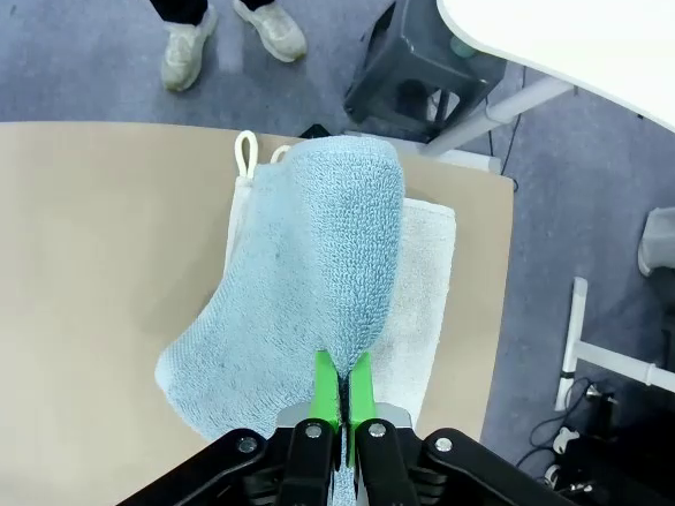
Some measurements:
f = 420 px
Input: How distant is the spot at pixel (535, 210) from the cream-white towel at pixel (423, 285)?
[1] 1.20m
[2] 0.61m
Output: [1]
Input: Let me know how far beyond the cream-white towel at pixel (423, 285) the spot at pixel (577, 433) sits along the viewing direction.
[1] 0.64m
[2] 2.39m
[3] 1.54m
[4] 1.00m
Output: [4]
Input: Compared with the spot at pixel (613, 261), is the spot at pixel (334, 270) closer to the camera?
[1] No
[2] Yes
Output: [2]
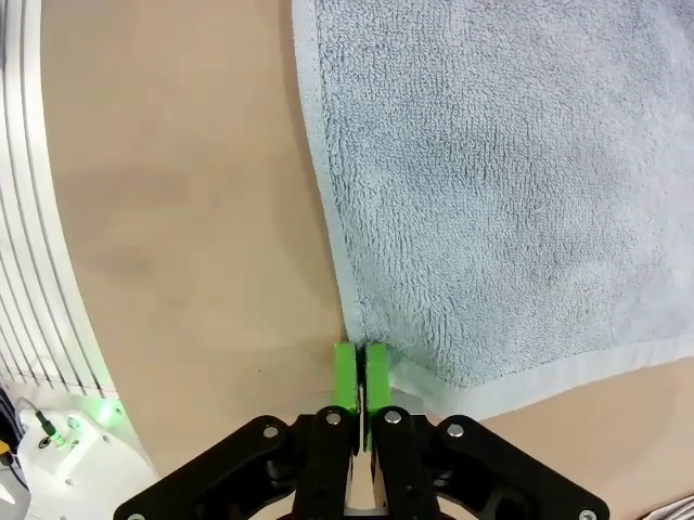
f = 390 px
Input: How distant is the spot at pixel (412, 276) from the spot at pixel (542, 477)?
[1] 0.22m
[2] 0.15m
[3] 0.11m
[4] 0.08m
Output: [4]
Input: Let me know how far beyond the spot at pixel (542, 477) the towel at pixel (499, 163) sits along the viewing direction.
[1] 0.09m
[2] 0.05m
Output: [2]
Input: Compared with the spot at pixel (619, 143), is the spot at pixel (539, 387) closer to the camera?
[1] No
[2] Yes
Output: [1]
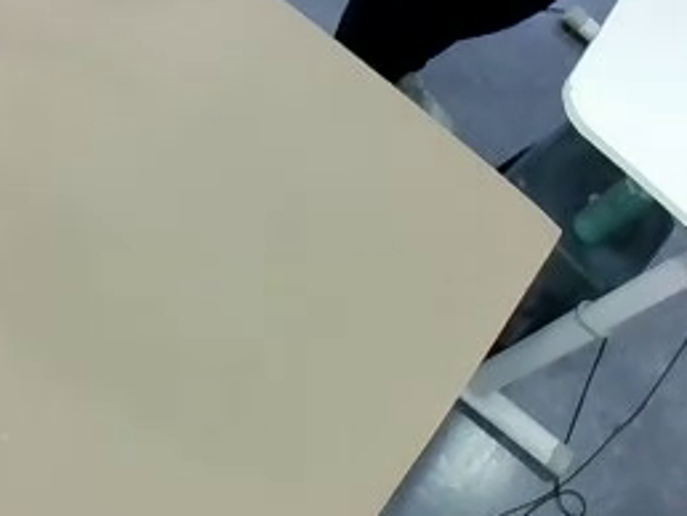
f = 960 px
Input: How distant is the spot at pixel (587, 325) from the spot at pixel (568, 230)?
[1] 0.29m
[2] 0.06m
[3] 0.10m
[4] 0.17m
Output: [4]
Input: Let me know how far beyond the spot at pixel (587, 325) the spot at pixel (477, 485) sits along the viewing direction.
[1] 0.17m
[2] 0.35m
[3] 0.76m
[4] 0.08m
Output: [2]
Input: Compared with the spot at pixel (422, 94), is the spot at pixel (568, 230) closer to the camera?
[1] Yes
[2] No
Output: [1]
